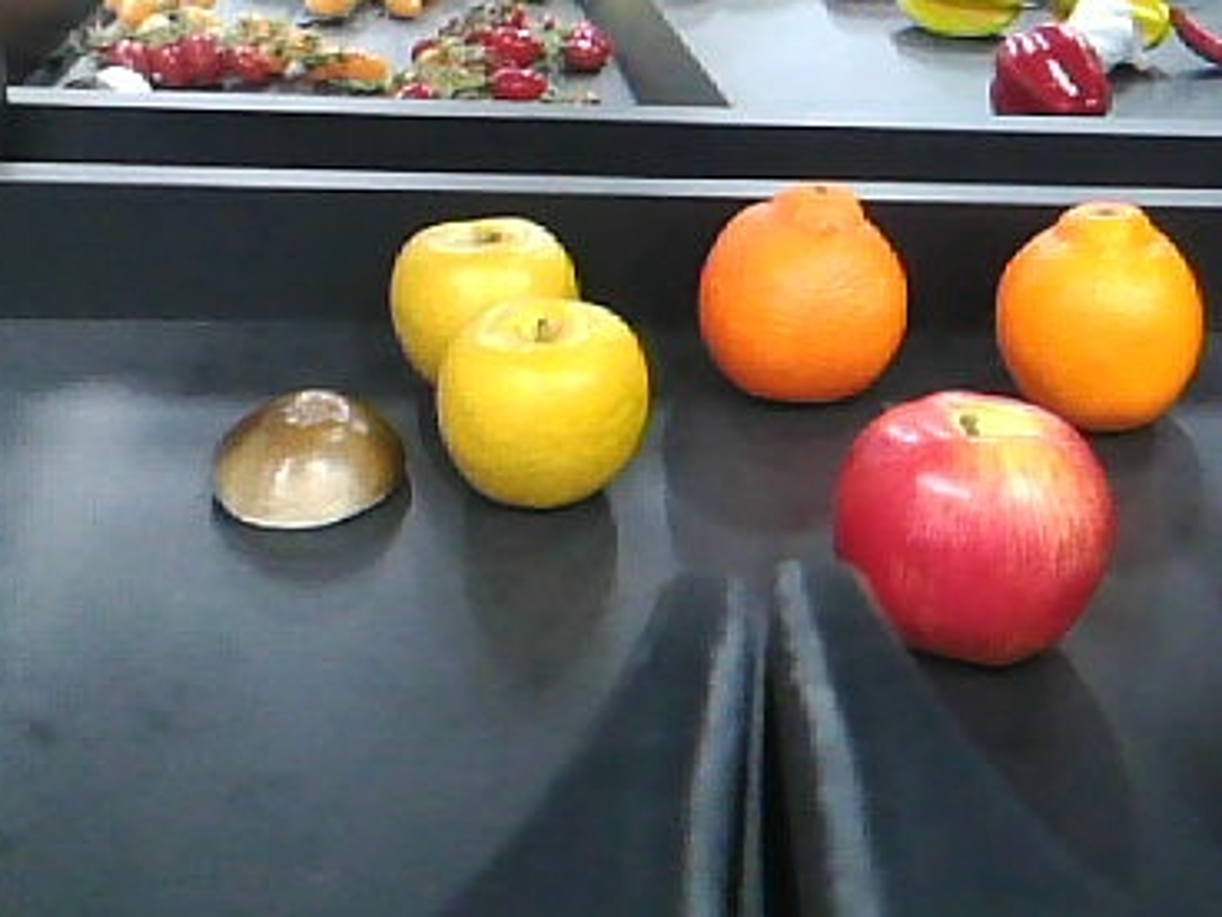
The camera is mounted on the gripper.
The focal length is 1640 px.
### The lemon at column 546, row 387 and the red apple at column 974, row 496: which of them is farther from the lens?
The lemon lies farther out.

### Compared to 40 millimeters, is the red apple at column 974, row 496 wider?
Yep

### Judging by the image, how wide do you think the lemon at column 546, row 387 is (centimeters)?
It's about 8.3 centimeters across.

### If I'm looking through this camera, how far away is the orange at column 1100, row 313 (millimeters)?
Maybe 714 millimeters.

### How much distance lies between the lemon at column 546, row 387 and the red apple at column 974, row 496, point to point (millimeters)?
About 177 millimeters, straight-line.

